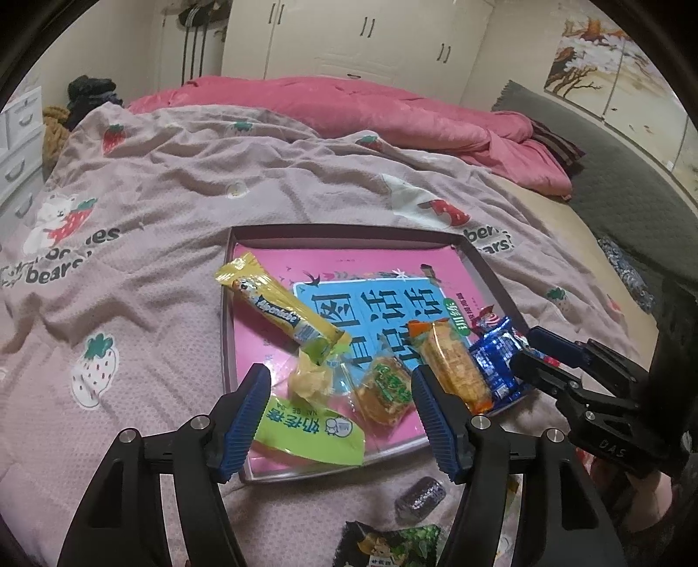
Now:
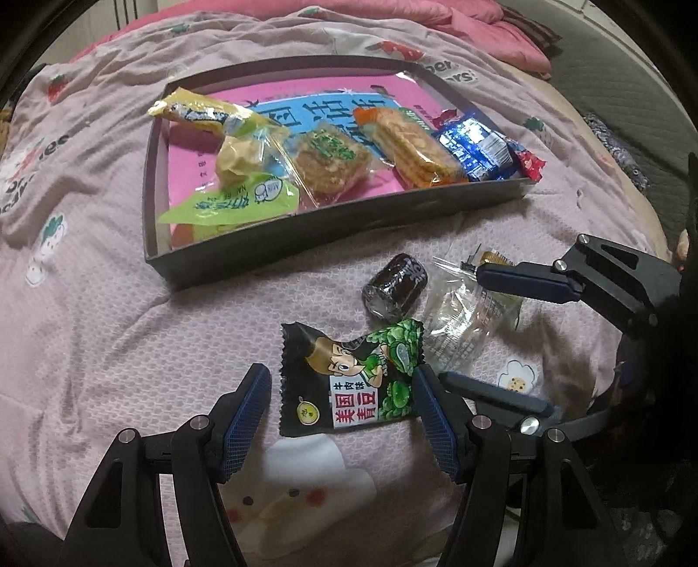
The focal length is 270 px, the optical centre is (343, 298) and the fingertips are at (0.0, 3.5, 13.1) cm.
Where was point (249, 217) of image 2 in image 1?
[323, 453]
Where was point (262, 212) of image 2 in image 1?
[334, 448]
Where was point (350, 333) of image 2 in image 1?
[383, 526]
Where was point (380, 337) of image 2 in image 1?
[409, 535]
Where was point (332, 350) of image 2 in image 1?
[376, 541]
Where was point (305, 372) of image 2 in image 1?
[352, 553]
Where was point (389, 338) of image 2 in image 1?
[415, 536]
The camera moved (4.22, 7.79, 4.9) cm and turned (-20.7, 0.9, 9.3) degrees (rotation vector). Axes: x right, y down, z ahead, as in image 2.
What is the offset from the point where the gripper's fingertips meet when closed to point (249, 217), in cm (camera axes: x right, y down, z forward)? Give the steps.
In image 1: (323, 453)
Lens distortion: too large to triangulate
Depth ≈ 12.5 cm
Right of the camera ≈ -4.7 cm
Down from the camera ≈ -4.1 cm
From the fingertips = (right, down, depth) - fingertips = (-4.7, -4.1, 12.5) - (0.0, 3.5, 13.1) = (-4.7, -7.6, -0.6) cm
Between the fingers? no
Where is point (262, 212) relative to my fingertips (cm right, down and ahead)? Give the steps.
In image 1: (334, 448)
Lens distortion: too large to triangulate
Depth ≈ 12.7 cm
Right of the camera ≈ -4.1 cm
Down from the camera ≈ -4.4 cm
From the fingertips = (right, down, depth) - fingertips = (-4.1, -4.4, 12.7) - (0.0, 3.5, 13.1) = (-4.1, -7.9, -0.4) cm
Between the fingers? no
